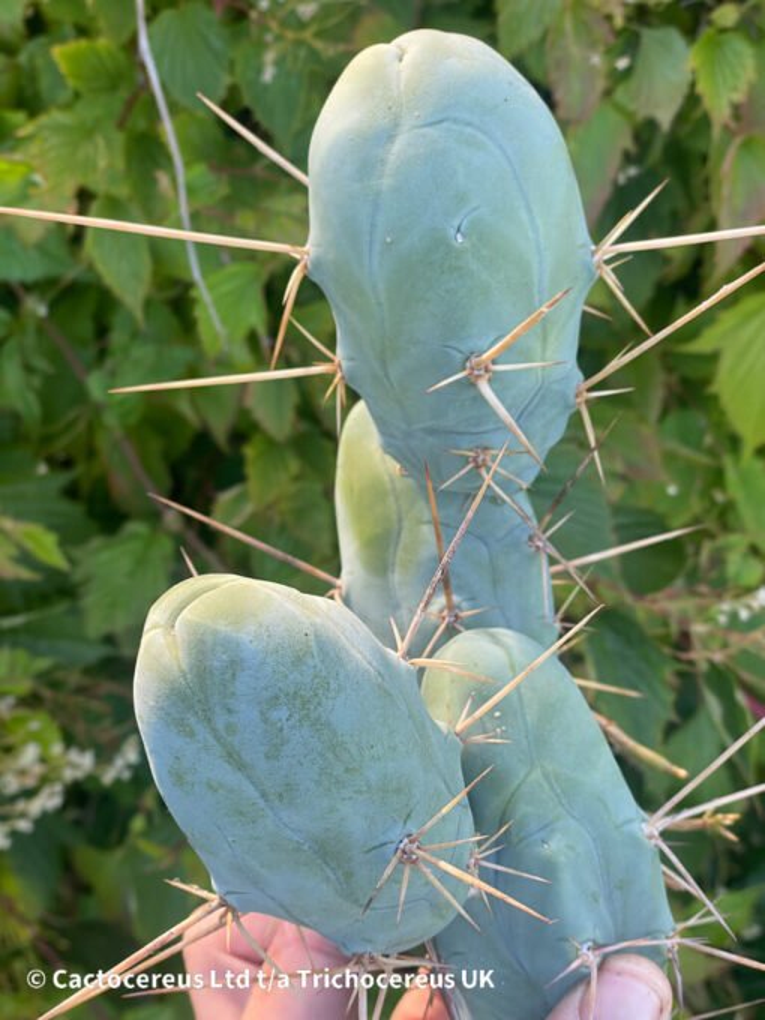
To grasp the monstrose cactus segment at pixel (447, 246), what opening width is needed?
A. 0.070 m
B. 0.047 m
B
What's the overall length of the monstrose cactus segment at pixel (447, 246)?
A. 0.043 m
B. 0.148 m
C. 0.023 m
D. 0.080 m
D
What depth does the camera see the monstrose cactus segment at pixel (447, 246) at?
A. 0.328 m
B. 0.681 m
A
